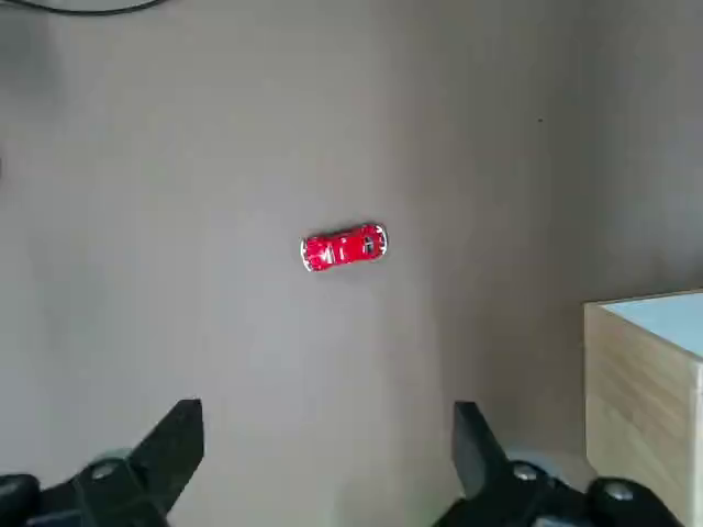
<question>End effector frame, image vertical: up or down toward the car seen at column 343, row 246?
A) down
B) up</question>
<answer>B</answer>
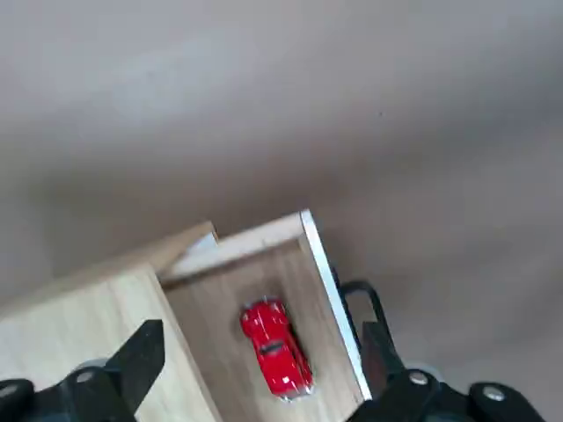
<question>End effector frame, image vertical: up or down toward the car seen at column 275, row 348?
A) up
B) down</question>
<answer>B</answer>
